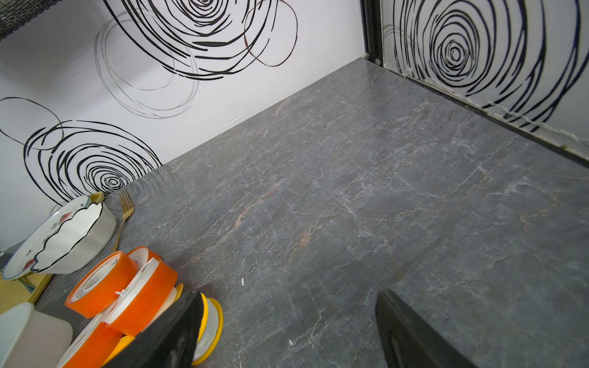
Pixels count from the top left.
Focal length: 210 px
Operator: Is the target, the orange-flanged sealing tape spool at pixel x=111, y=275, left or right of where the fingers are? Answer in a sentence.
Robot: For alignment with the orange-flanged sealing tape spool at pixel x=111, y=275, the direction of travel is left.
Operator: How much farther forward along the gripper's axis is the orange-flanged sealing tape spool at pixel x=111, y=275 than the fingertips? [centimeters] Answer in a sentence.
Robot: Moving straight along its axis, the tool tip reaches the level of the orange-flanged sealing tape spool at pixel x=111, y=275 after 11.0 centimetres.
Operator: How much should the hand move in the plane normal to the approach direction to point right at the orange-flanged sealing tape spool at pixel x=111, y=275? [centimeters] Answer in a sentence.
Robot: In gripper coordinates, pointing the fingers straight at the orange-flanged sealing tape spool at pixel x=111, y=275 calls for a shift of 21.3 centimetres to the left and 11.4 centimetres down.
